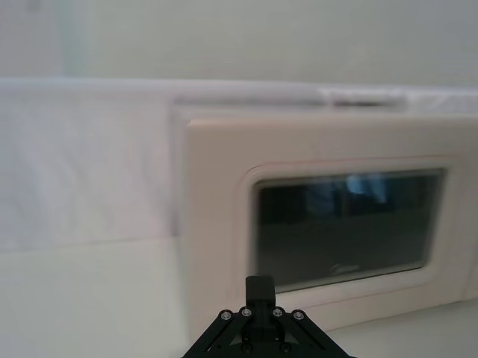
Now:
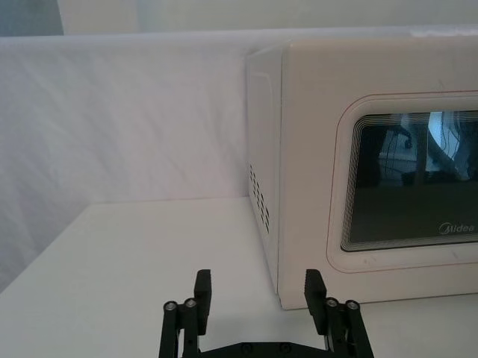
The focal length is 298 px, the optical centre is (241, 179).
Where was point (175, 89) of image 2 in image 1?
[101, 132]
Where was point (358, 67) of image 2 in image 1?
[251, 142]
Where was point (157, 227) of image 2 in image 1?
[77, 272]
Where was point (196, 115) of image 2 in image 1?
[123, 158]
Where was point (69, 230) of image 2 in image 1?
out of view
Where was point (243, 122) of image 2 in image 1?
[170, 165]
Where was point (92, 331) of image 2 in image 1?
out of view
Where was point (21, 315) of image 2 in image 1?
out of view
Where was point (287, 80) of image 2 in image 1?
[192, 150]
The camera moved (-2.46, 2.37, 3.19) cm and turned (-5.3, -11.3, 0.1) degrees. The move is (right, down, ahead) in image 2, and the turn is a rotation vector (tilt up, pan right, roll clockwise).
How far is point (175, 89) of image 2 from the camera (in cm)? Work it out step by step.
In image 1: (101, 132)
Lens distortion: small
With the camera's turn undone = (101, 132) rotated by (5.3, 11.3, -0.1) degrees = (166, 108)
Parallax in y = 108 − 89 = 19 px
Pixels from centre = 108 − 179 = -71 px
Depth = (focal length × move down − pixels from centre × move ahead) / parallax = (298 × 2.37 − (-71) × 3.19) / 19 = (706.26 − (-226.49)) / 19 = 932.75 / 19 = 49.1 cm
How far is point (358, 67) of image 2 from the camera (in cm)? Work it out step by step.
In image 1: (251, 142)
Lens distortion: small
With the camera's turn undone = (251, 142) rotated by (5.3, 11.3, -0.1) degrees = (312, 112)
Parallax in x = 312 − 358 = -46 px
Pixels from centre = 312 − 241 = 71 px
Depth = (focal length × move right − pixels from centre × move ahead) / parallax = (298 × (-2.46) − 71 × 3.19) / (-46) = (-733.08 − 226.49) / (-46) = -959.57 / (-46) = 20.9 cm
